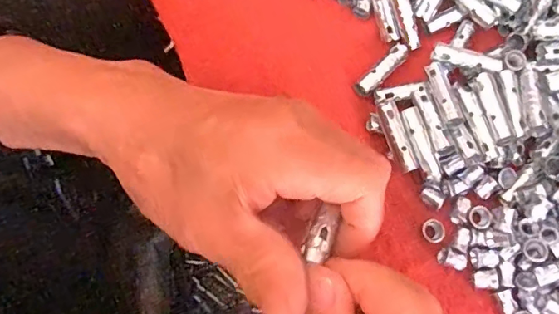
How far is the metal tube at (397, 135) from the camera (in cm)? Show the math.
Endpoints: (382, 100), (409, 173)
Real size: about 4.2 cm
Apparent size = sqrt((409 - 382)^2 + (173 - 100)^2) = 78 px
Focal length: about 480 px
Distance = focal length * real size / apparent size = 480 * 4.2 / 78 = 25.8 cm
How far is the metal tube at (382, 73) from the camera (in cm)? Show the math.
Endpoints: (406, 46), (358, 95)
Real size: about 3.9 cm
Apparent size = sqrt((406 - 358)^2 + (95 - 46)^2) = 69 px
Distance = focal length * real size / apparent size = 480 * 3.9 / 69 = 27.1 cm
